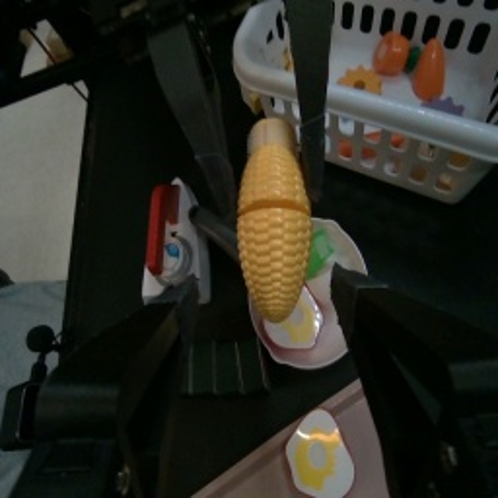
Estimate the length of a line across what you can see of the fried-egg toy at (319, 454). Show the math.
Physical size ≈ 5.1 cm
Edges: (288, 463), (346, 448)
Size in pixels = sqrt((346 - 288)^2 + (463 - 448)^2) = 60 px
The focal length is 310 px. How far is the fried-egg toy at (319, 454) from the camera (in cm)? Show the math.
Depth = focal length * physical size / size in pixels = 310 * 5.1 / 60 = 26.4 cm
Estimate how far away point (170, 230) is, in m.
0.349
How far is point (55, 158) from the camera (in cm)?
155.8
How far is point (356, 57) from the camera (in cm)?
42.0
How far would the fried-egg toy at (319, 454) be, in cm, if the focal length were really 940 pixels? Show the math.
Depth = focal length * physical size / size in pixels = 940 * 5.1 / 60 = 79.9 cm
